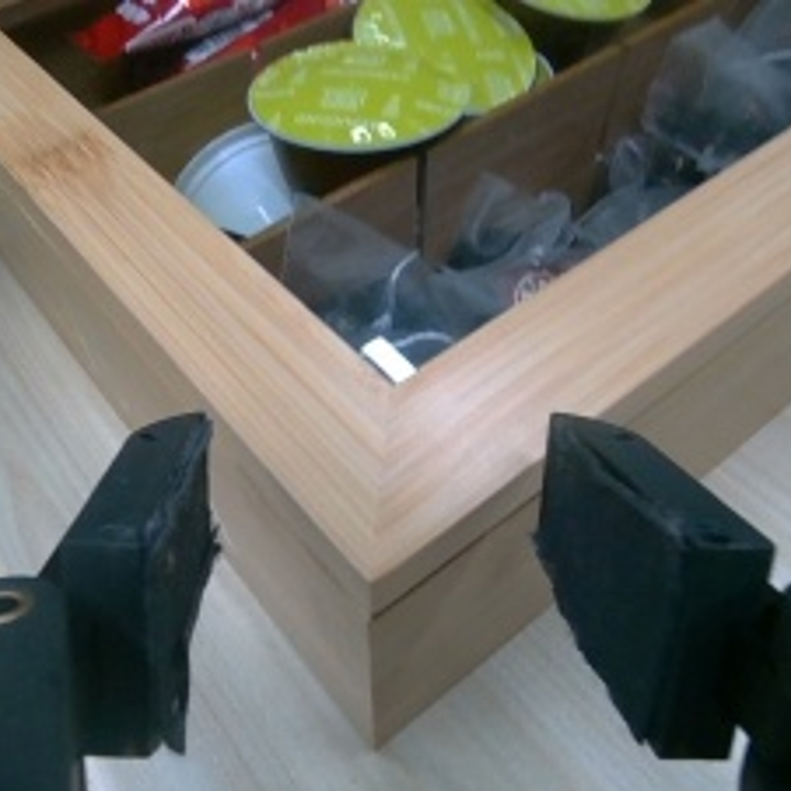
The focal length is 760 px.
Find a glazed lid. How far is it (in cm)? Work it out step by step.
Location: (351, 96)
Edge pixels: (250, 98), (467, 98)
Size in pixels = 467 - 250 = 217 px
Physical size ~ 5.1 cm
Distance = focal length * physical size / size in pixels = 760 * 5.1 / 217 = 17.9 cm
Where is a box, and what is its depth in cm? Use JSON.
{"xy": [376, 474], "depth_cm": 10.7}
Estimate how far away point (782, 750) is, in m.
0.064
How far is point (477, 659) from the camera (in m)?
0.172
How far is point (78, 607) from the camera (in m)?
0.069
